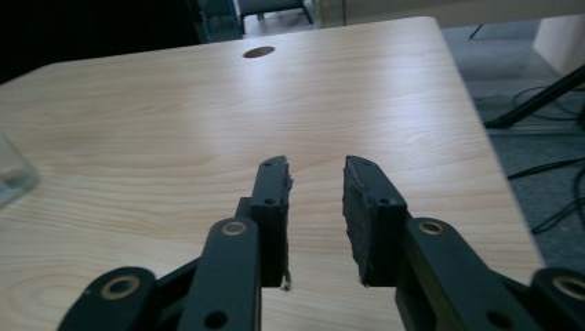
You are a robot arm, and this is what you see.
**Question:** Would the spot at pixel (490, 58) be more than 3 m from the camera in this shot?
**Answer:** nope

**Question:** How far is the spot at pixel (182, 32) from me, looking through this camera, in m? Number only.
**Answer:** 1.47

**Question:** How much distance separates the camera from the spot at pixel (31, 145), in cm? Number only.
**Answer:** 34

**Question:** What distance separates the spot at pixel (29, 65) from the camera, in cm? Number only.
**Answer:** 95

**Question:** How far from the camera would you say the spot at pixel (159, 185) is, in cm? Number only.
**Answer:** 23

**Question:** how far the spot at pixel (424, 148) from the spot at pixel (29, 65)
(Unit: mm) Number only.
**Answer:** 1225

